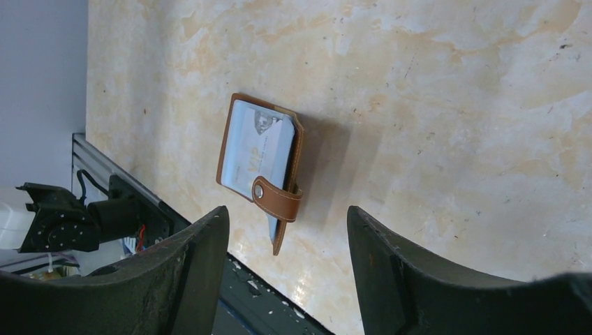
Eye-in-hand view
* **the card holder near [276, 200] fingertip range:** 6.0 cm
* **end effector to the white credit card near [260, 139] axial:** 13.4 cm
* **the white credit card near [260, 139] offset left or right:** 3.1 cm to the left
